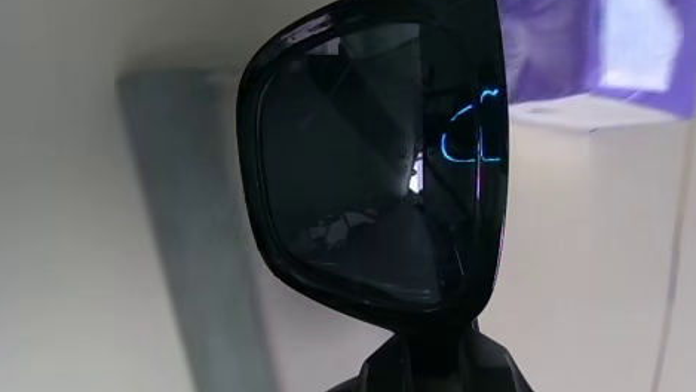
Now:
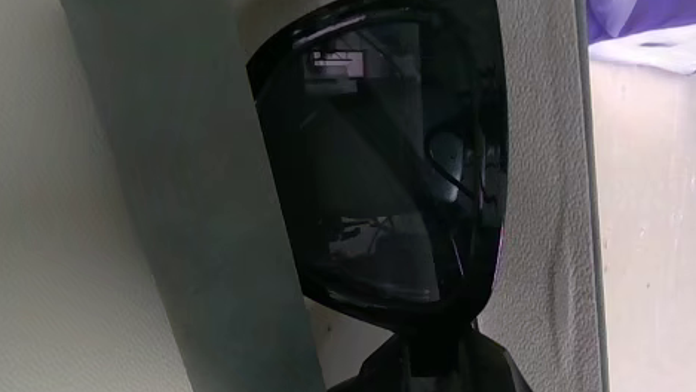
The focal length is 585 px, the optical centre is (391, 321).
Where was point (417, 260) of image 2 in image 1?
moved
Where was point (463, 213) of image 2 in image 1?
moved
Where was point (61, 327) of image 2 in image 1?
[101, 284]
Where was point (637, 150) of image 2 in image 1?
[543, 190]
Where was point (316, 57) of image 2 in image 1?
moved
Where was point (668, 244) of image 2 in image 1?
[576, 265]
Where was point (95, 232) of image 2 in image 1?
[126, 228]
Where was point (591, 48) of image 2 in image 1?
hidden
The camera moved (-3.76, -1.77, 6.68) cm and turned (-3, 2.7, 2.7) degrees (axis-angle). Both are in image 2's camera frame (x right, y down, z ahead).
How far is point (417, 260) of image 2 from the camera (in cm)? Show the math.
Match in image 1: it moved, so can't triangulate
Depth ≈ 11.6 cm
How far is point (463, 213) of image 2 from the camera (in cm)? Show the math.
Match in image 1: it moved, so can't triangulate
Depth ≈ 11.2 cm
